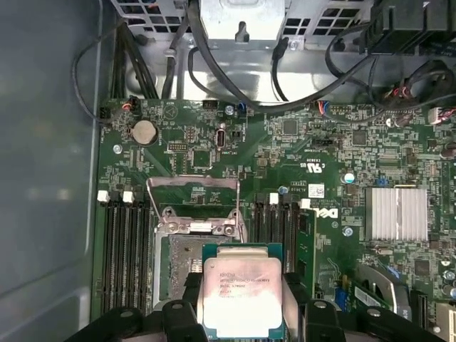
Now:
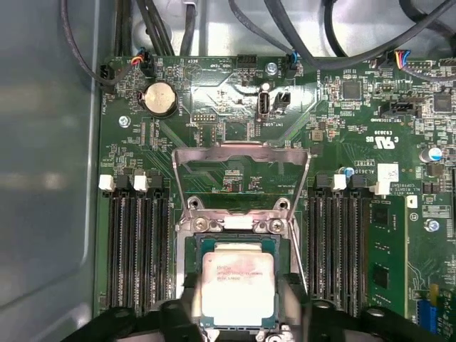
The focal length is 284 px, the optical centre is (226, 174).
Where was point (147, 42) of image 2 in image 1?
[137, 85]
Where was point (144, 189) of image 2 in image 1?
[131, 201]
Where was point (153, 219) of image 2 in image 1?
[138, 223]
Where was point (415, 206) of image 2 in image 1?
[336, 216]
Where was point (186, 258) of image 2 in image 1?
[162, 252]
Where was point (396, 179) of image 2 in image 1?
[322, 196]
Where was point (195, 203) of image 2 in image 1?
[170, 211]
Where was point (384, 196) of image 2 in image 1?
[305, 209]
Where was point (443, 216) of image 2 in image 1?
[357, 225]
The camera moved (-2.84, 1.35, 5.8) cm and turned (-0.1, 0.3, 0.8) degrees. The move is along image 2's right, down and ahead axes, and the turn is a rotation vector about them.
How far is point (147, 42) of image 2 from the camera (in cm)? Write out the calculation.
Match in image 1: (137, 85)
Lens distortion: small
Without the rotation = (137, 85) rotated by (0.1, -0.3, -0.8) degrees = (134, 86)
Shift in y = 86 - 42 = 44 px
Pixels from centre = 86 - 174 = -88 px
Depth = (focal length × move down - pixels from centre × move ahead) / shift = (284 × 1.35 - (-88) × 5.8) / 44 = (383.4 - (-510.4)) / 44 = 893.8 / 44 = 20.3 cm
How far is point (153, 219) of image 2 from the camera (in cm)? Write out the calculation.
Match in image 1: (138, 223)
Lens distortion: small
Without the rotation = (138, 223) rotated by (0.1, -0.3, -0.8) degrees = (137, 224)
Shift in x = 137 - 153 = -16 px
Pixels from centre = 137 - 226 = -89 px
Depth = (focal length × move right - pixels from centre × move ahead) / shift = (284 × (-2.84) - (-89) × 5.8) / (-16) = (-806.56 - (-516.2)) / (-16) = -290.36 / (-16) = 18.1 cm
